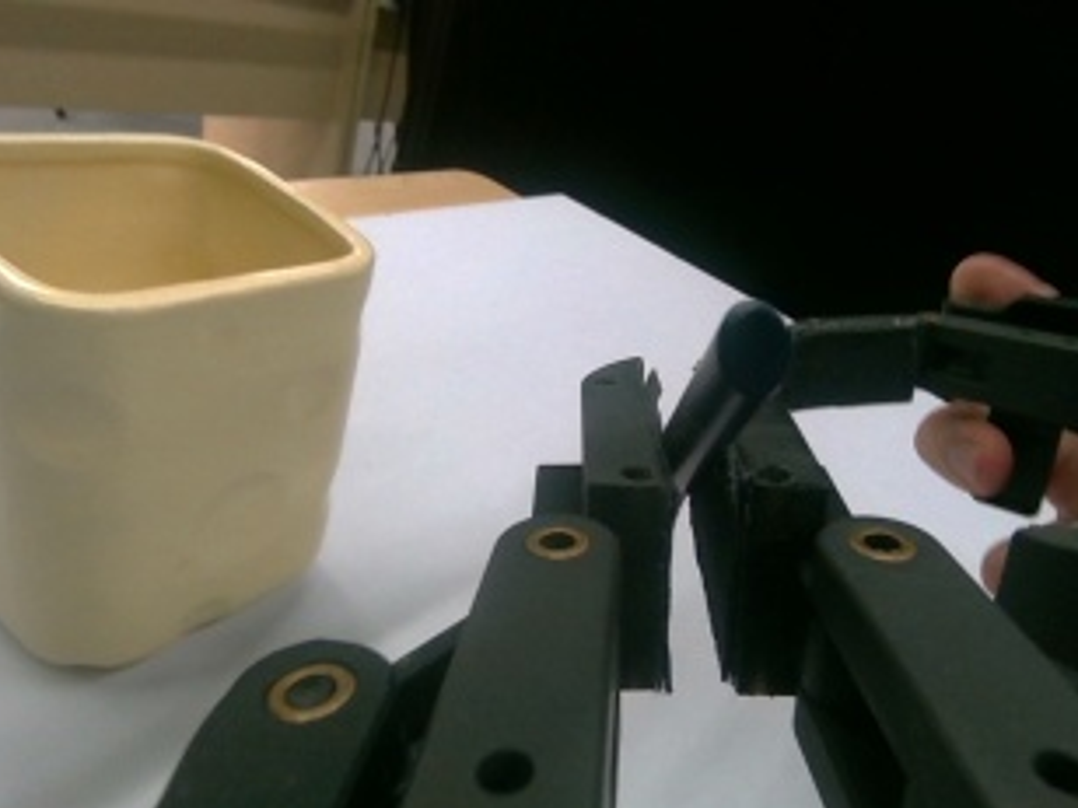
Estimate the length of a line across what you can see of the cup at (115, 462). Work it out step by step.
Actual size: about 13.8 cm
Endpoints: (115, 134), (115, 666)
Size in pixels = 666 - 134 = 532 px
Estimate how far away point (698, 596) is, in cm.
29.3
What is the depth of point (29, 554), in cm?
16.8
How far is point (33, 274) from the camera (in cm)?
19.5
